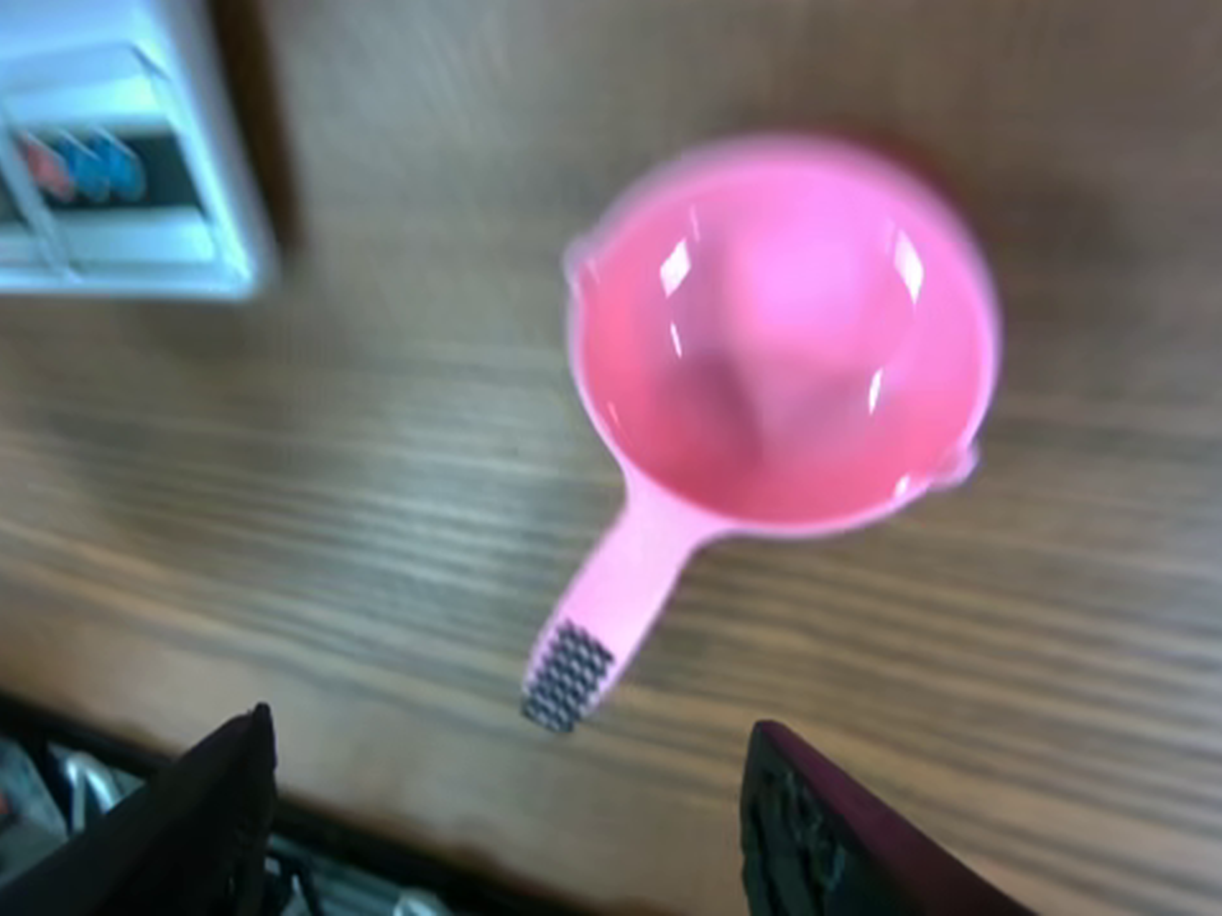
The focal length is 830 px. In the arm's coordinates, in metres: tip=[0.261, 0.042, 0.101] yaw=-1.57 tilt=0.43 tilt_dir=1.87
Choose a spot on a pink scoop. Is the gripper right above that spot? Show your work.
Pink scoop: at (787, 325)
Where the gripper would land: (707, 393)
Gap right in the image ≈ 0.013 m
Gap up in the image ≈ 0.017 m
Image right, in the arm's axes = (cos(yaw), sin(yaw)) = (cos(-1.57), sin(-1.57)) = (0.001, -1.000)
Image up, in the arm's axes = (-sin(yaw), cos(yaw)) = (1.000, 0.001)
Move = gap right × image right + gap up × image up = 0.013 × (0.001, -1.000) + 0.017 × (1.000, 0.001) = (0.017, -0.013) m
New position = tip + move = (0.261, 0.042) + (0.017, -0.013) = (0.278, 0.029) m
Distance to move = √(0.017² + (-0.013)²) = 0.021 m
Lined up (within 0.02 m)? 0.021 ≥ 0.02, so no
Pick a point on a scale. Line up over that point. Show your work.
Scale: at (26, 113)
Where the gripper would land: (707, 393)
Gap right in the image ≈ -0.186 m
Gap up in the image ≈ 0.042 m
Image right, in the arm's axes = (cos(yaw), sin(yaw)) = (cos(-1.57), sin(-1.57)) = (0.001, -1.000)
Image up, in the arm's axes = (-sin(yaw), cos(yaw)) = (1.000, 0.001)
Move = gap right × image right + gap up × image up = -0.186 × (0.001, -1.000) + 0.042 × (1.000, 0.001) = (0.042, 0.186) m
New position = tip + move = (0.261, 0.042) + (0.042, 0.186) = (0.303, 0.228) m
Distance to move = √(0.042² + 0.186²) = 0.191 m
Lined up to begin with (within 0.02 m)? 0.191 ≥ 0.02, so no
